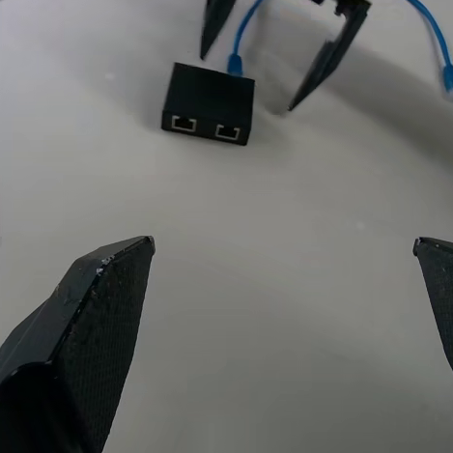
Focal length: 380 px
**Question:** How much is the width of the small black box located at (209, 104)?
A. 11mm
B. 110mm
C. 24mm
D. 52mm
**Answer:** D.

**Question:** Looking at this photo, what's the depth of the small black box located at (209, 104)?
A. 233mm
B. 139mm
**Answer:** A.

